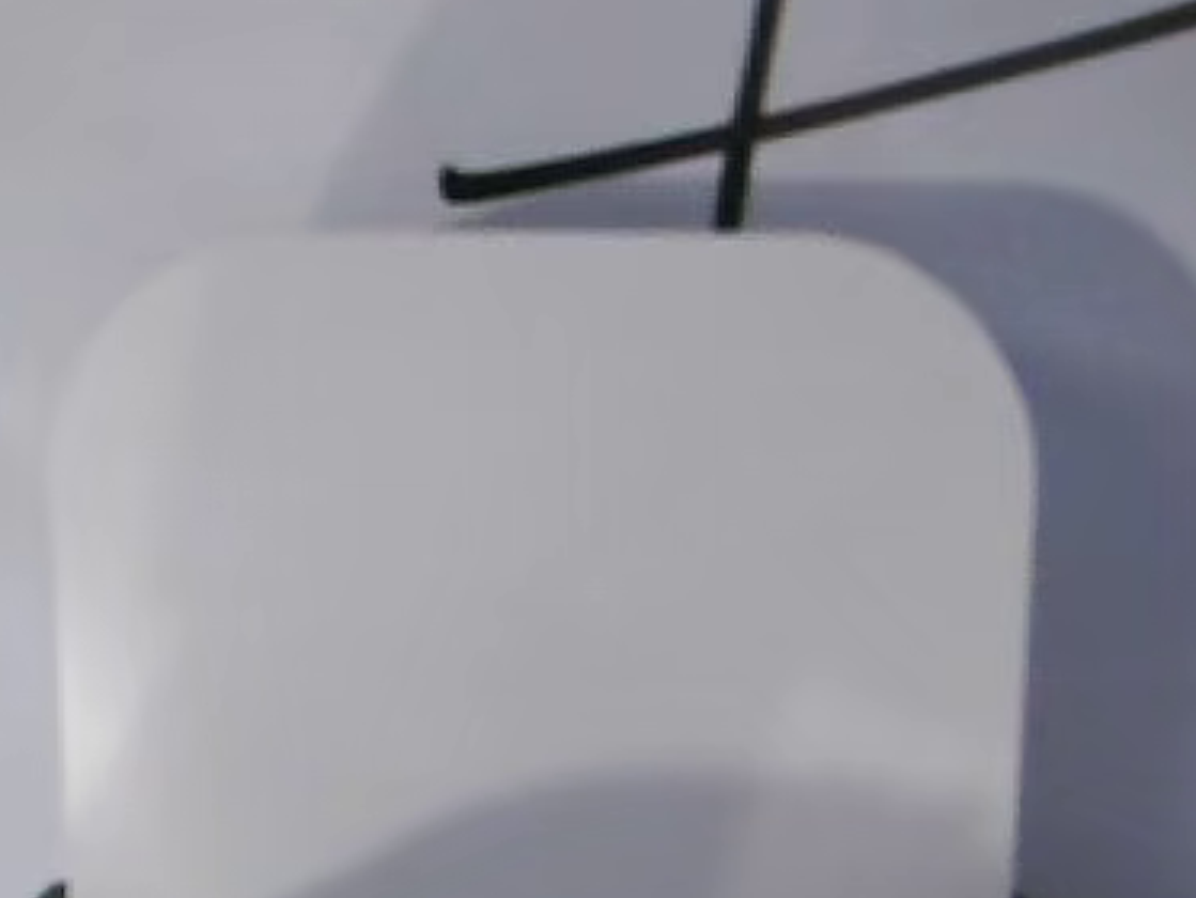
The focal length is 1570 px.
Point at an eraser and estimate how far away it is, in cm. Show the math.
Location: (537, 803)
Endpoints: (68, 856), (1014, 856)
Apparent size = 1014 - 68 = 946 px
Real size ~ 6.1 cm
Depth = focal length * real size / apparent size = 1570 * 6.1 / 946 = 10.1 cm
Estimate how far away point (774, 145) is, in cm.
12.8
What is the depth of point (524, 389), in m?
0.097
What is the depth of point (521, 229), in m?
0.133
